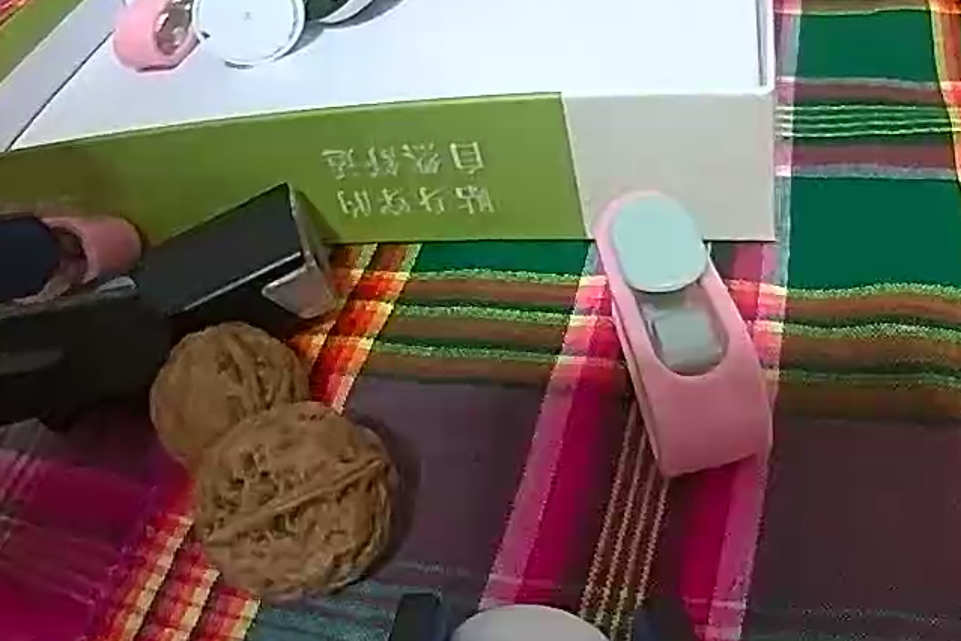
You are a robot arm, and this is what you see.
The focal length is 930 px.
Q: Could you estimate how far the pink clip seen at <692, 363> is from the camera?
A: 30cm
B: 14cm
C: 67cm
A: B
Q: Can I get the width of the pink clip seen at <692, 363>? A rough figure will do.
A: 2cm
